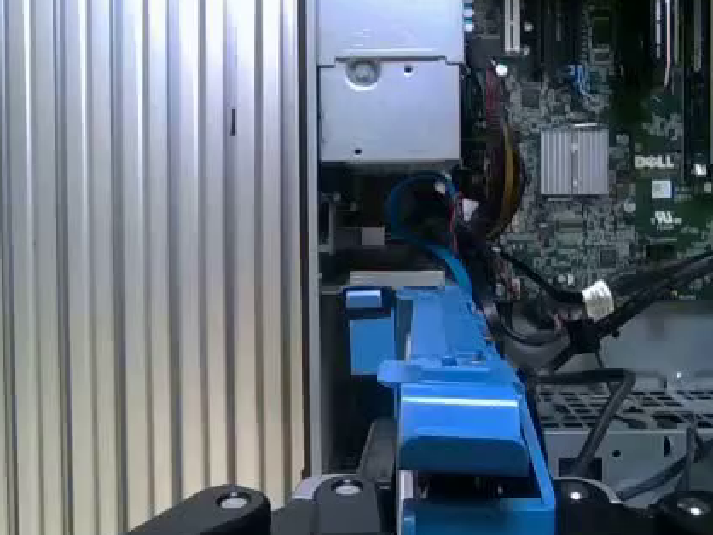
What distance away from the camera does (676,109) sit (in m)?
0.426

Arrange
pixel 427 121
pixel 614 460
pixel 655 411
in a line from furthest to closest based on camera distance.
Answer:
pixel 655 411, pixel 614 460, pixel 427 121

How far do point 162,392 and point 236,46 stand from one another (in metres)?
0.247

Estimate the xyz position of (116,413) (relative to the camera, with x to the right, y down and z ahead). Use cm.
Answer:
(-16.9, 10.3, 48.9)

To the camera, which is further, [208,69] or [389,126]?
[208,69]

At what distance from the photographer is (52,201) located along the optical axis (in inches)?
18.87

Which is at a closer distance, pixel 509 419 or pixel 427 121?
pixel 509 419

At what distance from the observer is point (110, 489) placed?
49.3 centimetres

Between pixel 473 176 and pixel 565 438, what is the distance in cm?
16.5

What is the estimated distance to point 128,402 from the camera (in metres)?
0.488

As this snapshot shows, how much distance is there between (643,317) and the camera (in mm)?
452

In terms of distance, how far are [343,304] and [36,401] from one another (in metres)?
0.290

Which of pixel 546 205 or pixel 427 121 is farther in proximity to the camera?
pixel 546 205

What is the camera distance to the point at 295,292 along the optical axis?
47.3cm

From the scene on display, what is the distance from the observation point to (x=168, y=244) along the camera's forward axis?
0.476m

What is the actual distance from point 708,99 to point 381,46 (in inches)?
9.53

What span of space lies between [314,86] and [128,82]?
0.230m

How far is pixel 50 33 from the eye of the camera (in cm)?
47.0

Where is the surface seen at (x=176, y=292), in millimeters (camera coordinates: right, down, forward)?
(-125, 17, 479)

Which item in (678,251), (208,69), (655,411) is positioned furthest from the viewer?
(208,69)

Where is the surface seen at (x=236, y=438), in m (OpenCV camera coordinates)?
(-0.084, 0.120, 0.484)

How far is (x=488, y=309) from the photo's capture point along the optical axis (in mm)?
351

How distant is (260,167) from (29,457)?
10.41 inches
